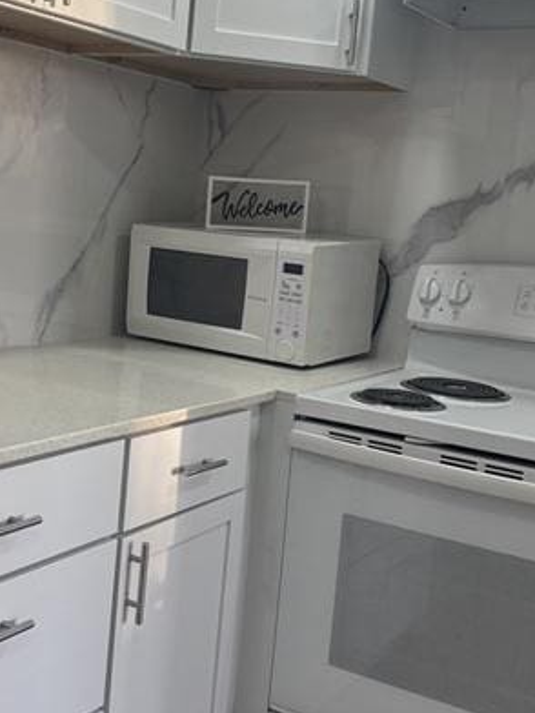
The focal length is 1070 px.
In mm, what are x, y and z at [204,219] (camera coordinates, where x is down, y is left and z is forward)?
(-357, 163, 2750)

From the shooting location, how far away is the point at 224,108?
2764 millimetres

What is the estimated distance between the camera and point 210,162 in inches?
110

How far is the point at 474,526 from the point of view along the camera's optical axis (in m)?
1.85

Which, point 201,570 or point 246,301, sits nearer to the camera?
point 201,570

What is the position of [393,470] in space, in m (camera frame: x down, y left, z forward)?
(0.20, -0.22, 1.91)

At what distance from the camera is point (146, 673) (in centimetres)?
185

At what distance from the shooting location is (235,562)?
2068 millimetres

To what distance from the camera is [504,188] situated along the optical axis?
243 cm

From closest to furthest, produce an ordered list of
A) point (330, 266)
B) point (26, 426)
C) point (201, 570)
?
point (26, 426) < point (201, 570) < point (330, 266)

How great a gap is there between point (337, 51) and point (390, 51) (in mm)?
170

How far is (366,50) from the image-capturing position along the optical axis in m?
2.28

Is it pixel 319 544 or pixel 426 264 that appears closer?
pixel 319 544

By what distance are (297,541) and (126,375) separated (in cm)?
45

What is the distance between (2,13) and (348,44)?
76cm

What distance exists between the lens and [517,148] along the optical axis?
2.41 m

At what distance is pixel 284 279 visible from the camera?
2.29 m

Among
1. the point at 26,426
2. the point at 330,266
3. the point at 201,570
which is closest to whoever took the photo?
the point at 26,426

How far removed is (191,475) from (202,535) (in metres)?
0.14

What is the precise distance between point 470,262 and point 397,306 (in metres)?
0.22

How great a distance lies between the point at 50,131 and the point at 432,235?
0.91 m

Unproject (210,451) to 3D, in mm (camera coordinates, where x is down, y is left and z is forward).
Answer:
(171, 104, 1916)

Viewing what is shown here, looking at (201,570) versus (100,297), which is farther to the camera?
(100,297)
